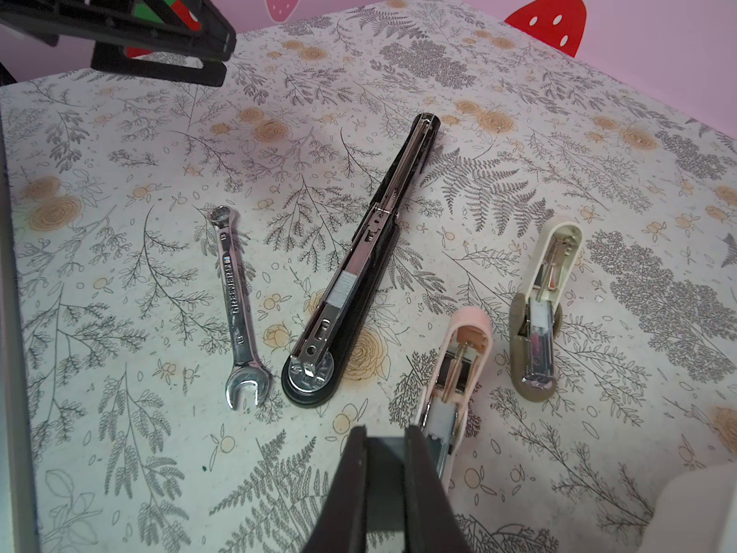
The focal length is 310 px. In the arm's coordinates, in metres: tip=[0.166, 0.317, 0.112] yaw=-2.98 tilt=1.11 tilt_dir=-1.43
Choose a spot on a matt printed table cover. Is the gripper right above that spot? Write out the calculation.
Matt printed table cover: at (694, 340)
Spot straight below the gripper: (383, 445)
Offset right in the picture: about 0.240 m
Offset up in the picture: about 0.081 m
Picture right, in the arm's axes = (cos(yaw), sin(yaw)) = (cos(-2.98), sin(-2.98)) = (-0.987, -0.161)
Picture up, in the arm's axes = (-sin(yaw), cos(yaw)) = (0.161, -0.987)
Move = offset right * picture right + offset up * picture up = 0.240 * (-0.987, -0.161) + 0.081 * (0.161, -0.987) = (-0.224, -0.119) m
New position = tip + move = (0.166, 0.317) + (-0.224, -0.119) = (-0.058, 0.198) m
Distance to move = sqrt((-0.224)^2 + (-0.119)^2) = 0.254 m
Lined up (within 0.02 m)? 0.254 >= 0.02, so no
